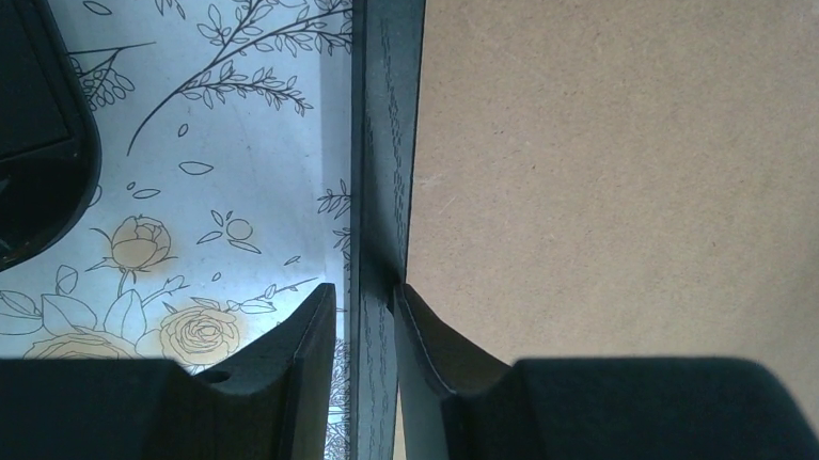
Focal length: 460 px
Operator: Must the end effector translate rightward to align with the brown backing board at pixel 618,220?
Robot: Yes.
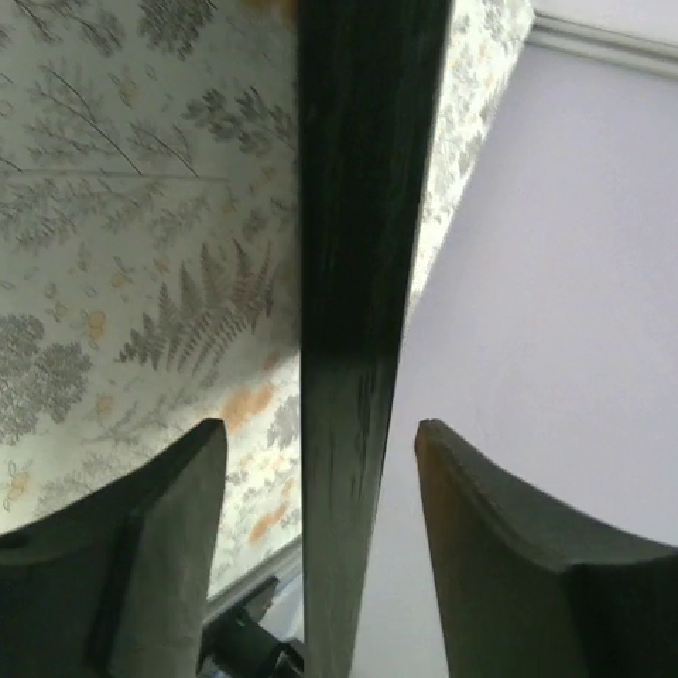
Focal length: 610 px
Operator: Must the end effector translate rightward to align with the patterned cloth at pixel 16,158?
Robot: No.
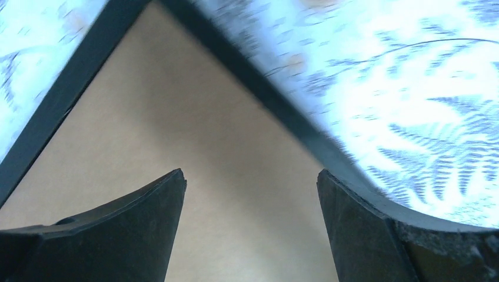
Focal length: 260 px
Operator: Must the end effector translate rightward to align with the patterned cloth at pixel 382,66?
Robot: Yes.
